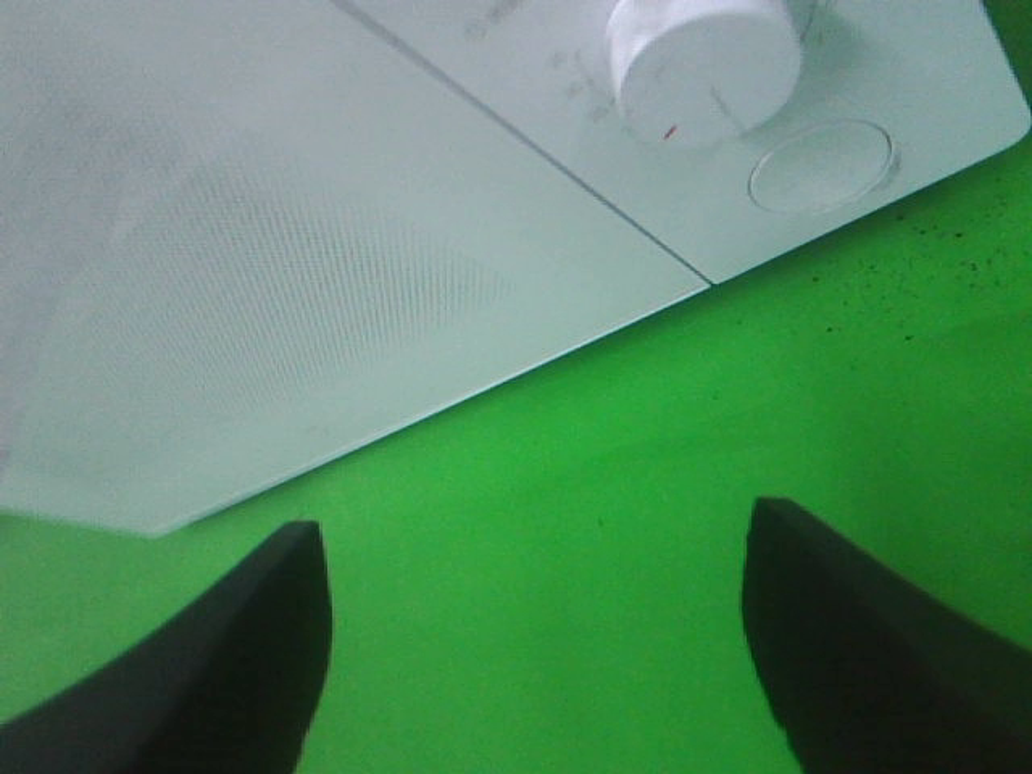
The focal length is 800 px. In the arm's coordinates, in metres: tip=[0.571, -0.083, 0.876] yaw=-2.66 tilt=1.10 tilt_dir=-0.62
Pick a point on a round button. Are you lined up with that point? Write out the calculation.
Round button: at (823, 166)
Spot straight below the gripper: (858, 722)
Error right in the picture ≈ 0.038 m (as if seen from straight overhead; perspective puts the point's pixel left of the landing spot)
Error up in the picture ≈ 0.117 m
Picture right, in the arm's axes = (cos(yaw), sin(yaw)) = (cos(-2.66), sin(-2.66)) = (-0.886, -0.463)
Picture up, in the arm's axes = (-sin(yaw), cos(yaw)) = (0.463, -0.886)
Move = error right · picture right + error up · picture up = 0.038 · (-0.886, -0.463) + 0.117 · (0.463, -0.886) = (0.021, -0.121) m
Goal = tip + move = (0.571, -0.083) + (0.021, -0.121) = (0.592, -0.204) m
Distance to move = √(0.021² + (-0.121)²) = 0.123 m
Lined up (within 0.02 m)? 0.123 ≥ 0.02, so no
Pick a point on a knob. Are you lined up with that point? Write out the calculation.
Knob: at (705, 55)
Spot straight below the gripper: (858, 722)
Error right in the picture ≈ 0.037 m (as if seen from straight overhead; perspective puts the point's pixel left of the landing spot)
Error up in the picture ≈ 0.097 m
Picture right, in the arm's axes = (cos(yaw), sin(yaw)) = (cos(-2.66), sin(-2.66)) = (-0.886, -0.463)
Picture up, in the arm's axes = (-sin(yaw), cos(yaw)) = (0.463, -0.886)
Move = error right · picture right + error up · picture up = 0.037 · (-0.886, -0.463) + 0.097 · (0.463, -0.886) = (0.012, -0.103) m
Goal = tip + move = (0.571, -0.083) + (0.012, -0.103) = (0.583, -0.186) m
Distance to move = √(0.012² + (-0.103)²) = 0.104 m
Lined up (within 0.02 m)? 0.104 ≥ 0.02, so no
